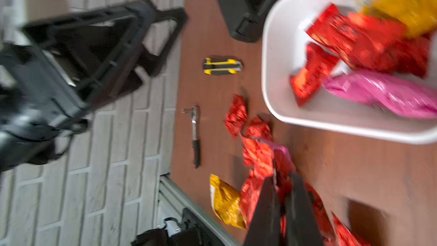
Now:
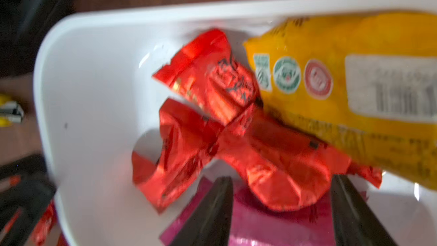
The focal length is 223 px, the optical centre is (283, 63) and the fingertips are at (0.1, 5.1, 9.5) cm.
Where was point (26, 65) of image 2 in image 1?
[253, 35]
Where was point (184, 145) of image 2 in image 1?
[316, 58]
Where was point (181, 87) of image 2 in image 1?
[316, 34]
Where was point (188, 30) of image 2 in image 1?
[323, 7]
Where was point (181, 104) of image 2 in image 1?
[315, 43]
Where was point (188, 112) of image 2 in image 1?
[317, 46]
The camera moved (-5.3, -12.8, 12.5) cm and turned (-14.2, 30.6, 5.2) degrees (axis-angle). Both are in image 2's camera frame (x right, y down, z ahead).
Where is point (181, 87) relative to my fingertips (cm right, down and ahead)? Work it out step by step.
Same point in image 1: (316, 34)
Lens distortion: small
With the camera's turn undone = (316, 34) rotated by (14.2, -30.6, -5.2) degrees = (183, -29)
Shift in y = -29 - 87 = -116 px
Pixels from centre = -29 - 63 = -92 px
Depth = (focal length * move down - pixels from centre * move ahead) / shift = (223 * (-12.8) - (-92) * 12.5) / (-116) = (-2854.4 - (-1150)) / (-116) = -1704.4 / (-116) = 14.7 cm
Right of the camera = (x - centre x) * depth / focal length = (181 - 283) * 14.7 / 223 = -6.7 cm
Down from the camera = (y - centre y) * depth / focal length = (87 - 63) * 14.7 / 223 = 1.6 cm
From the fingertips = (right, down, depth) - fingertips = (-6.7, 1.6, 14.7) - (0.1, 5.1, 9.5) = (-6.8, -3.5, 5.2) cm
Is that point where the fingertips would close? no
